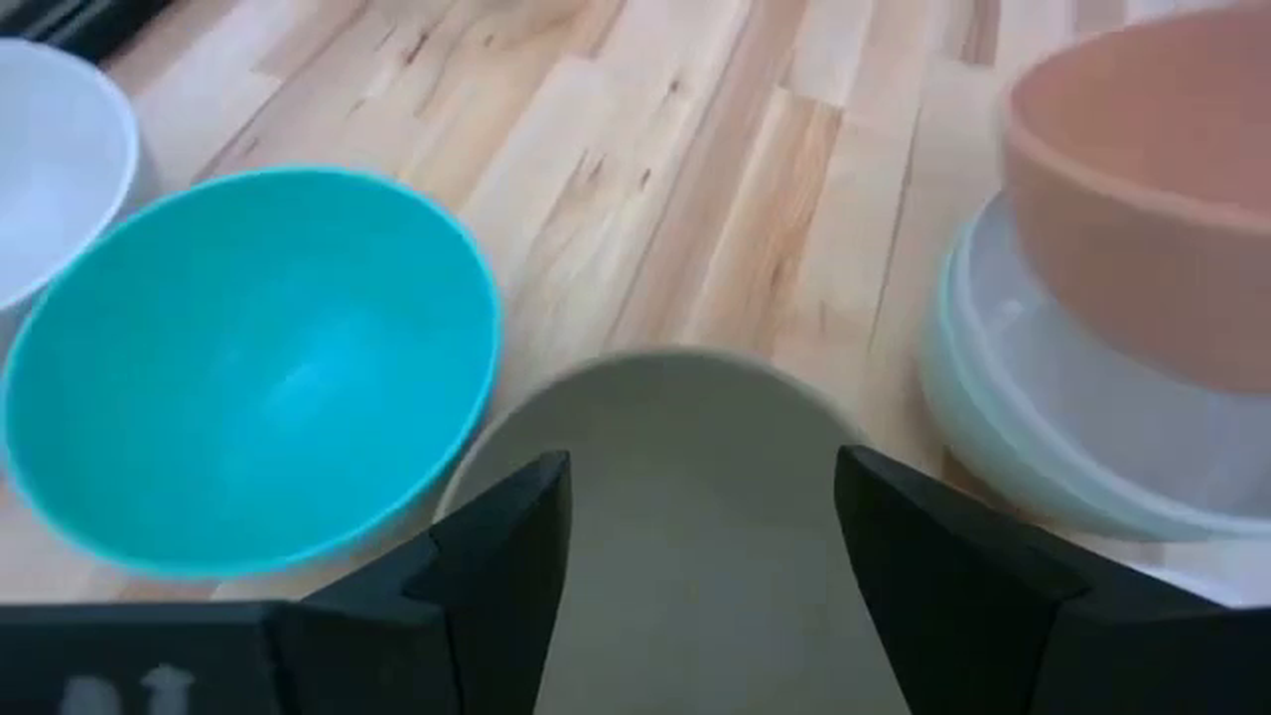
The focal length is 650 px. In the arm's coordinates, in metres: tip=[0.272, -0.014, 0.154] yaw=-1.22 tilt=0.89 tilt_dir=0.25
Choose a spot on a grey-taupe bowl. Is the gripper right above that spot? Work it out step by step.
Grey-taupe bowl: pixel (676, 499)
Spot straight below the gripper: (618, 619)
Offset right in the image ≈ 0.022 m
Offset up in the image ≈ 0.044 m
Image right, in the arm's axes = (cos(yaw), sin(yaw)) = (cos(-1.22), sin(-1.22)) = (0.344, -0.939)
Image up, in the arm's axes = (-sin(yaw), cos(yaw)) = (0.939, 0.344)
Move = offset right × image right + offset up × image up = 0.022 × (0.344, -0.939) + 0.044 × (0.939, 0.344) = (0.049, -0.006) m
New position = tip + move = (0.272, -0.014) + (0.049, -0.006) = (0.321, -0.020) m
Length of the move = √(0.049² + (-0.006)²) = 0.049 m
Lined up (within 0.02 m)? 0.049 ≥ 0.02, so no
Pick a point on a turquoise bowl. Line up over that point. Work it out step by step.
Turquoise bowl: pixel (249, 368)
Spot straight below the gripper: (618, 619)
Offset right in the image ≈ -0.154 m
Offset up in the image ≈ 0.091 m
Image right, in the arm's axes = (cos(yaw), sin(yaw)) = (cos(-1.22), sin(-1.22)) = (0.344, -0.939)
Image up, in the arm's axes = (-sin(yaw), cos(yaw)) = (0.939, 0.344)
Move = offset right × image right + offset up × image up = -0.154 × (0.344, -0.939) + 0.091 × (0.939, 0.344) = (0.032, 0.176) m
New position = tip + move = (0.272, -0.014) + (0.032, 0.176) = (0.304, 0.162) m
Length of the move = √(0.032² + 0.176²) = 0.179 m
Lined up before the move (within 0.02 m)? 0.179 ≥ 0.02, so no
